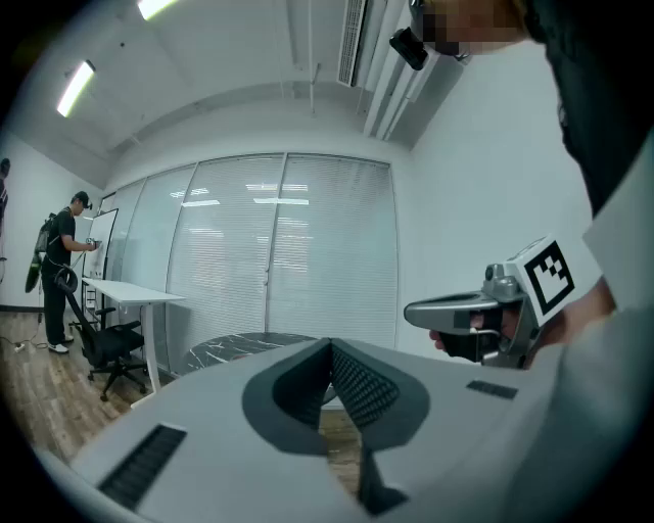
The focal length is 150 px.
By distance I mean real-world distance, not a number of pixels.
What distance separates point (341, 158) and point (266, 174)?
77.0 cm

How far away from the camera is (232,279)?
3.751ft

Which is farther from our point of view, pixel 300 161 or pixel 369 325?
pixel 300 161

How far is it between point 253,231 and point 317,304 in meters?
0.806

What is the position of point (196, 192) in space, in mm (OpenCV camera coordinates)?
(-1386, -728, 1270)

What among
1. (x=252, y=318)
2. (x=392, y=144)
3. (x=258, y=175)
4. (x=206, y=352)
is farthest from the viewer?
(x=392, y=144)

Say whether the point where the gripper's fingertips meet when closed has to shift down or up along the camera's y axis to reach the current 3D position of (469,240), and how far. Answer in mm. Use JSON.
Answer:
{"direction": "up", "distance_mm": 184}

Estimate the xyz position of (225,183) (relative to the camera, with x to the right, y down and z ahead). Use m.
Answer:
(-1.033, -0.788, 1.302)

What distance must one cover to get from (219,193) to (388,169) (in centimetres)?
173.7

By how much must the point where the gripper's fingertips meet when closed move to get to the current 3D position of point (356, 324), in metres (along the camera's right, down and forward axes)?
(0.213, 0.433, 1.006)

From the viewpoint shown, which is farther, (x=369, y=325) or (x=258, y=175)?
(x=258, y=175)

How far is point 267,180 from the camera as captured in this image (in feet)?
4.342

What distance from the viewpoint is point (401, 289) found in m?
1.150

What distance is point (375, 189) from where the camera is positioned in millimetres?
1336

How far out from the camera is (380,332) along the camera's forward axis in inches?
43.58

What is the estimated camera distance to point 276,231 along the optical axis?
4.044ft

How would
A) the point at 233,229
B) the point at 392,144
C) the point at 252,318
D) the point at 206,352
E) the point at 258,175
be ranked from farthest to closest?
1. the point at 392,144
2. the point at 258,175
3. the point at 233,229
4. the point at 252,318
5. the point at 206,352

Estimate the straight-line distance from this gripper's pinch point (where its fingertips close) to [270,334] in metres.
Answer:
1.059

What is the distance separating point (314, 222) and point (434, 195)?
1.081m

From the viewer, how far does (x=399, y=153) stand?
144.1 centimetres

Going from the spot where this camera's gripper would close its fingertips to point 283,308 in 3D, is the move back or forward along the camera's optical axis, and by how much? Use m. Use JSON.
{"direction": "forward", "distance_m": 1.014}

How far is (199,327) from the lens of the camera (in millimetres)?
1048

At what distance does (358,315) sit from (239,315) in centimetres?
93.5

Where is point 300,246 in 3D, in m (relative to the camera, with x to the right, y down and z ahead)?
(-0.209, -0.113, 1.214)

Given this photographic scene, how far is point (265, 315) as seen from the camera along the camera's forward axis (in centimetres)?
110.0

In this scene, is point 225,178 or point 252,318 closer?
point 252,318

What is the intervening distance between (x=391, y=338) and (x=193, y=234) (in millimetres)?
1991
